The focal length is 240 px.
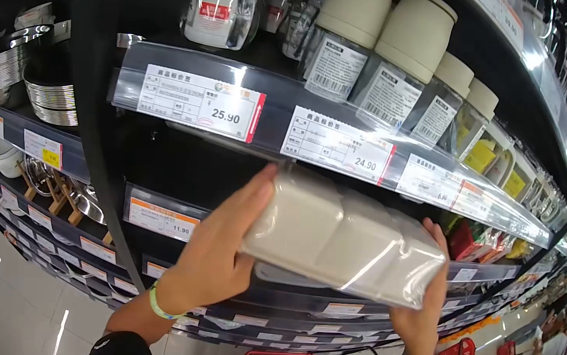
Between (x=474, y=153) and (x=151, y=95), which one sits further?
(x=474, y=153)

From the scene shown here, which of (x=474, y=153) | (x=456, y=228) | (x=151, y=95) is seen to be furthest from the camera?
(x=456, y=228)

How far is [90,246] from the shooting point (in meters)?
0.38

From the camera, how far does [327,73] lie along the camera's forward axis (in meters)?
0.18

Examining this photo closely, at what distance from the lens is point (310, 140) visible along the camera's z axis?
7.15 inches

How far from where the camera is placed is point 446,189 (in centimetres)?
21.4

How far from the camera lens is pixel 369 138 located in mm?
186

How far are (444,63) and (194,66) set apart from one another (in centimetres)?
20.9

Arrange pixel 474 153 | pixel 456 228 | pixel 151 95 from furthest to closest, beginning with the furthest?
pixel 456 228, pixel 474 153, pixel 151 95

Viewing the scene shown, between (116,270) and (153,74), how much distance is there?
55.8 centimetres

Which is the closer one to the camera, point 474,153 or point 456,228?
point 474,153

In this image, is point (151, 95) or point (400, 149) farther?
point (400, 149)

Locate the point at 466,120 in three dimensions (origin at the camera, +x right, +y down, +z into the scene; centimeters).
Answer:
(25.8, -7.5, 25.5)

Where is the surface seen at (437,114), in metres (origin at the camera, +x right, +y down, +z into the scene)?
(0.144, -0.056, 0.183)

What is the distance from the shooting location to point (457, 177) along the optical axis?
0.693 ft

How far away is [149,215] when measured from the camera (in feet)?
0.87

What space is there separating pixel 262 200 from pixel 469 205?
25.1 centimetres

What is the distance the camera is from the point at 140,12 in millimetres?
256

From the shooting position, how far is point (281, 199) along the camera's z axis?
0.19 m

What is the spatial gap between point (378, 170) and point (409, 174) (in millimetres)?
35

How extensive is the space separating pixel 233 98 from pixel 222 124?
0.069ft

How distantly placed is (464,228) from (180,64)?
53.6cm

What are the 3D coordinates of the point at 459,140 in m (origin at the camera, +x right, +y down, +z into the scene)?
(0.223, -0.043, 0.239)
